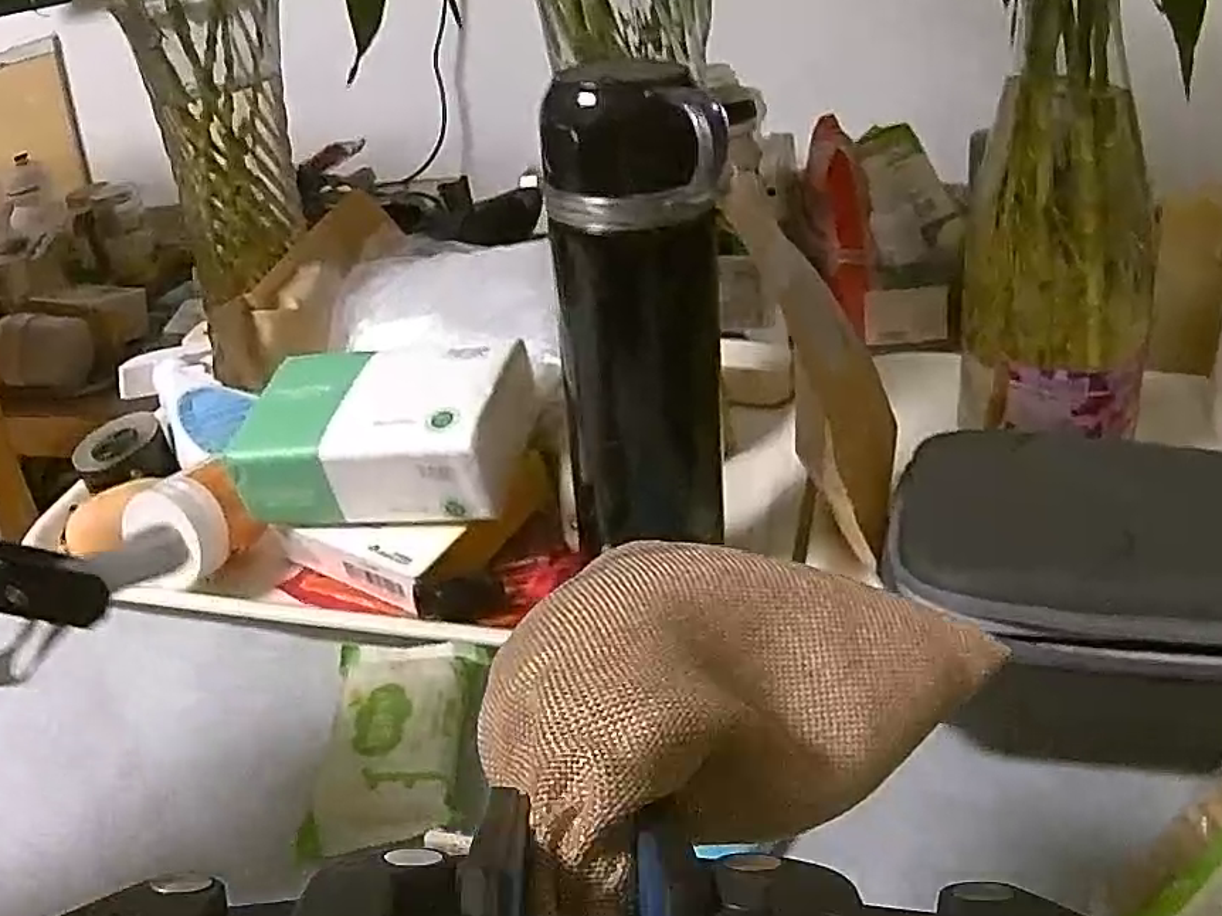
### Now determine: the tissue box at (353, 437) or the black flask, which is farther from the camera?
tissue box

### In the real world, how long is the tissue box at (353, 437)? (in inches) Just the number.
5.8

